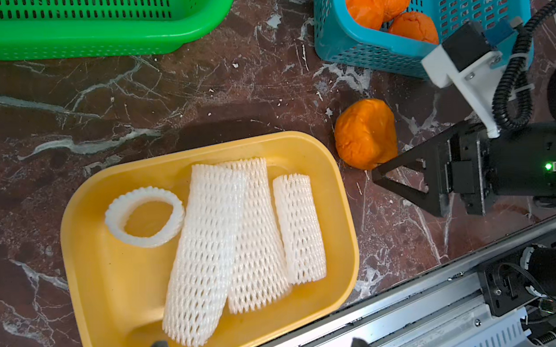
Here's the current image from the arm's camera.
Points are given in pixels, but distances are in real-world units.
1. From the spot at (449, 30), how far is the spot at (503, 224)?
about 279 millimetres
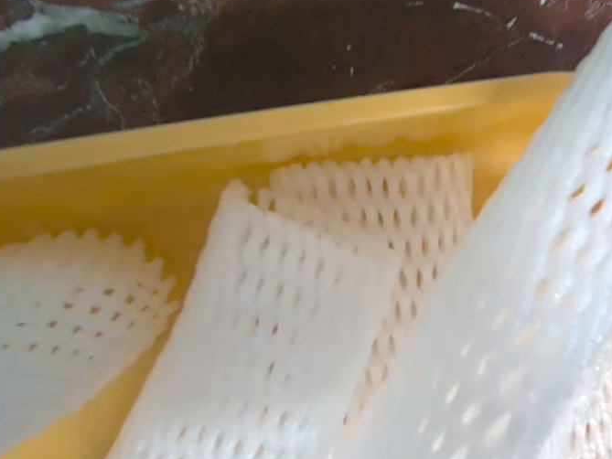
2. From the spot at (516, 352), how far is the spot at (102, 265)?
about 107 millimetres
